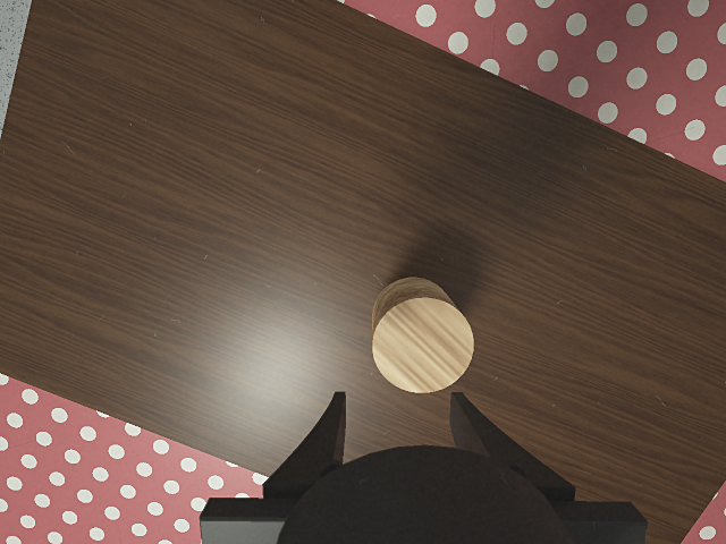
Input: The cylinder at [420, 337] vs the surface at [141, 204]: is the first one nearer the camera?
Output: Yes
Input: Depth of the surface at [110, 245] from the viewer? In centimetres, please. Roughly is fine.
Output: Approximately 22 centimetres
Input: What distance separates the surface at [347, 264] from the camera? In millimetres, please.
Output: Approximately 219 millimetres
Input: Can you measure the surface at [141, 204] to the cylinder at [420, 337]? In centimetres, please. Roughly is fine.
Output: Approximately 17 centimetres
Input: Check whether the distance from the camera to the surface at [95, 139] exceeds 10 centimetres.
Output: Yes
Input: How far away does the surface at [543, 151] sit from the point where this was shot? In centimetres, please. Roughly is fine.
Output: Approximately 20 centimetres
